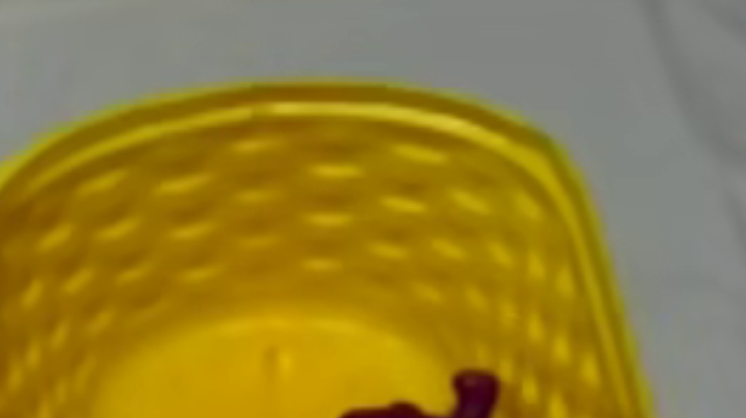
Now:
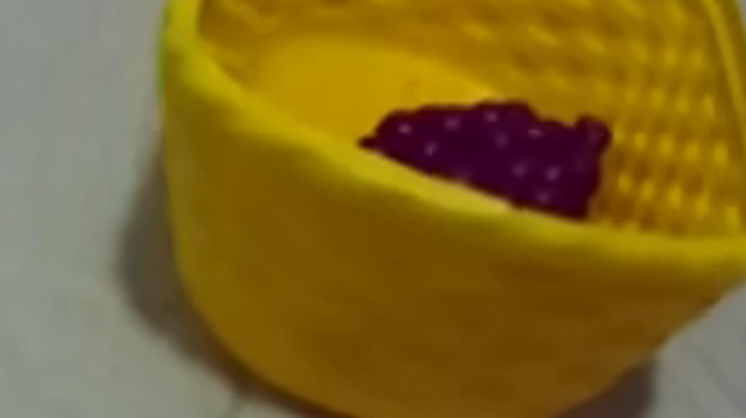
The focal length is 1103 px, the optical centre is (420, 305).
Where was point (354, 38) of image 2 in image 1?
[187, 323]
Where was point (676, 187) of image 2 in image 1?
out of view
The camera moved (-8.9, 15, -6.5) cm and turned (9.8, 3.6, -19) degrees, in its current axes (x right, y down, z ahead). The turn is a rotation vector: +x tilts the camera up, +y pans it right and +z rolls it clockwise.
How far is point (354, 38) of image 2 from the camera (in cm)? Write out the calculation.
In image 1: (187, 323)
Lens distortion: small
With the camera's turn undone = (187, 323) rotated by (-9.8, -3.6, 19) degrees = (87, 421)
Parallax in y = 421 − 38 = 383 px
Pixels from centre = 421 − 305 = 116 px
Depth = (focal length × move down − pixels from centre × move ahead) ÷ parallax = (1103 × 15 − 116 × (-6.5)) ÷ 383 = (16545 − (-754)) ÷ 383 = 17299 ÷ 383 = 45.2 cm
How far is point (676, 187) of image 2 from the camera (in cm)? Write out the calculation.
In image 1: out of view, so can't triangulate
Depth by eye ≈ 36.5 cm
